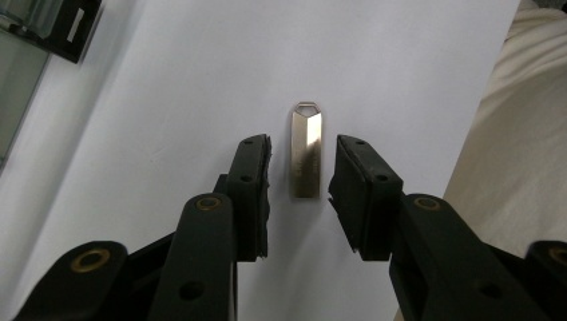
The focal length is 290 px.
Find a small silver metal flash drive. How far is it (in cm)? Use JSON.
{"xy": [305, 117], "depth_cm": 11.7}
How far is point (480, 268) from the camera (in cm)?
5.3
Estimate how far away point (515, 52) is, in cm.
19.4
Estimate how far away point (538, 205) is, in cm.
12.9
